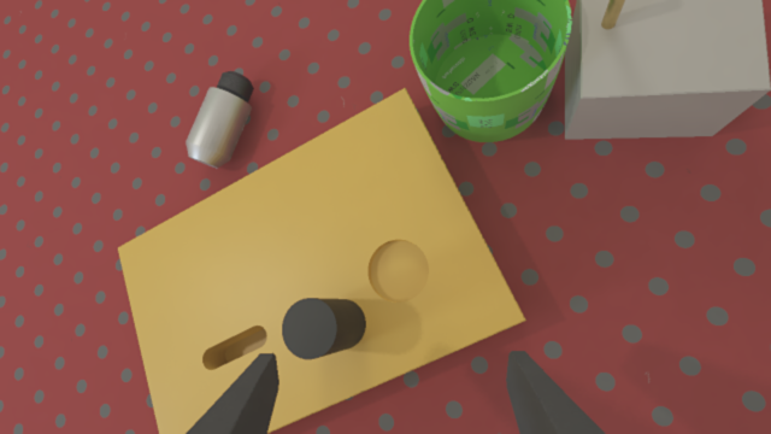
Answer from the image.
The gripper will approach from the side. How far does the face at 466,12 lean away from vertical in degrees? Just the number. 4
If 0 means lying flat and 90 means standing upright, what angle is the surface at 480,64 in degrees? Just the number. 0
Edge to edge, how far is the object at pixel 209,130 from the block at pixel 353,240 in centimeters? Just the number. 2
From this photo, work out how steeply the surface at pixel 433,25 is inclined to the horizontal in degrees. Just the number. 88
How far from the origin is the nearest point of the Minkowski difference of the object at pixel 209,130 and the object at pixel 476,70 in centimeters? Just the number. 10
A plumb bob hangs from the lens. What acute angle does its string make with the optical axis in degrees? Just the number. 19
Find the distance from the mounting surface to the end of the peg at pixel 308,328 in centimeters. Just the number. 3
